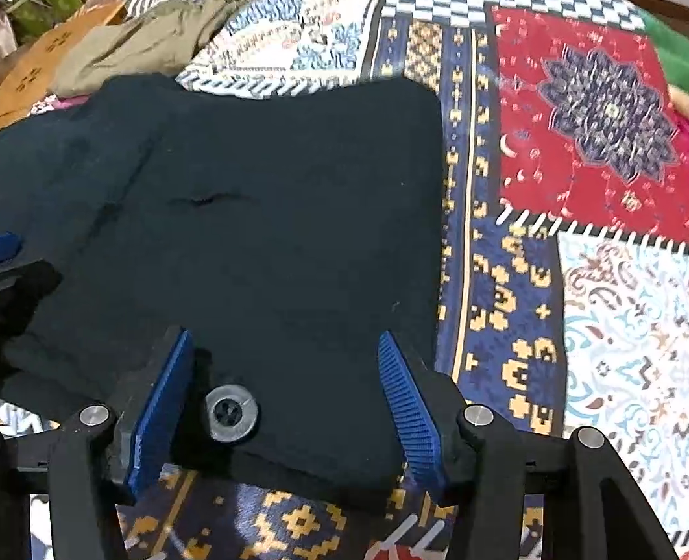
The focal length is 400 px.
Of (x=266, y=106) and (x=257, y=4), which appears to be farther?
(x=257, y=4)

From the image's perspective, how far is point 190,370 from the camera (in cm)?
10.6

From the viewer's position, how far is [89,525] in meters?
0.044

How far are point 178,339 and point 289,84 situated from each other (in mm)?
226

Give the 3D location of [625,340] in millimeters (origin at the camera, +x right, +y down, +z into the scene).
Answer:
(133, 31, 154)

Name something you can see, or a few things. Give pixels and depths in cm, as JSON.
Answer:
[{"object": "waistband button", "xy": [230, 410], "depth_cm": 11.9}, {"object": "patchwork quilt", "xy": [588, 122], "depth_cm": 22.2}, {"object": "black pants", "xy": [246, 226], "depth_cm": 16.9}]

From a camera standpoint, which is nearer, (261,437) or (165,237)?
(261,437)

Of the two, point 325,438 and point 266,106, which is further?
point 266,106

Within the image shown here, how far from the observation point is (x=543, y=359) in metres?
0.150

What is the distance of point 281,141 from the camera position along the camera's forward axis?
0.193 meters

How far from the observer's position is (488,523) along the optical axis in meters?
0.053

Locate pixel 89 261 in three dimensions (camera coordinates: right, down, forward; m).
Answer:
(-0.123, -0.007, 0.167)

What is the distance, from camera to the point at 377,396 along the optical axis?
0.409ft

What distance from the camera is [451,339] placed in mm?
149

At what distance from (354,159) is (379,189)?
2.2 centimetres

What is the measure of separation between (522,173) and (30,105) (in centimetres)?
77.0

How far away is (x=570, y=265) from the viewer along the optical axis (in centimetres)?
18.0
